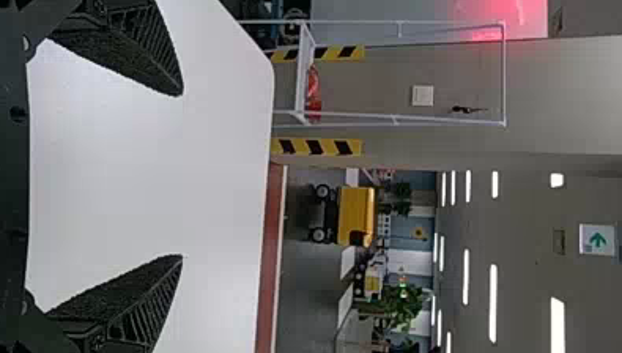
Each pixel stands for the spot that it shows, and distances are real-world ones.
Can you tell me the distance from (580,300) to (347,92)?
2923 mm

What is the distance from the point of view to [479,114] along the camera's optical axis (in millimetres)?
2000

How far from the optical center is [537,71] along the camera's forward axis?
1.937 metres

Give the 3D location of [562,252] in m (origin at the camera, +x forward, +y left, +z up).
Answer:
(3.432, -2.585, -0.784)

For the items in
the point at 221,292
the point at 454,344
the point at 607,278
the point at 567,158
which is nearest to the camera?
the point at 221,292

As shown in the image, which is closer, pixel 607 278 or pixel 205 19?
pixel 205 19

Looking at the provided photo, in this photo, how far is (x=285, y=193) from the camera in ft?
10.703

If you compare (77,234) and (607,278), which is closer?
(77,234)

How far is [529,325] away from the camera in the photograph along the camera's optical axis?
13.908 ft

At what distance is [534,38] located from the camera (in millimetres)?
1966

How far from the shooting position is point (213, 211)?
471mm

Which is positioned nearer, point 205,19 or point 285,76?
point 205,19

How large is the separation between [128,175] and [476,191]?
820.0 cm

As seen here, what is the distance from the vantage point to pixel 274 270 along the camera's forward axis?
9.956 feet

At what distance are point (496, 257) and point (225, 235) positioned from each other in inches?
250.61

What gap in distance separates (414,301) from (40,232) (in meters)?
9.721

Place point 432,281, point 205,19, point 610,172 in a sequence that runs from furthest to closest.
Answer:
1. point 432,281
2. point 610,172
3. point 205,19

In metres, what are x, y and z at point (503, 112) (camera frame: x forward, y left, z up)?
(1.771, -1.013, 0.336)

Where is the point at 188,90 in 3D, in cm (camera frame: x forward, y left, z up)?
(40.2, 14.4, 10.1)

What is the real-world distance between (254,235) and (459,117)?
1.793 m

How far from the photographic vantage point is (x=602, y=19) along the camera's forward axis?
300.7 cm

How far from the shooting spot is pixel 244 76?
545 millimetres

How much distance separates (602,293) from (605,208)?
2.299 feet
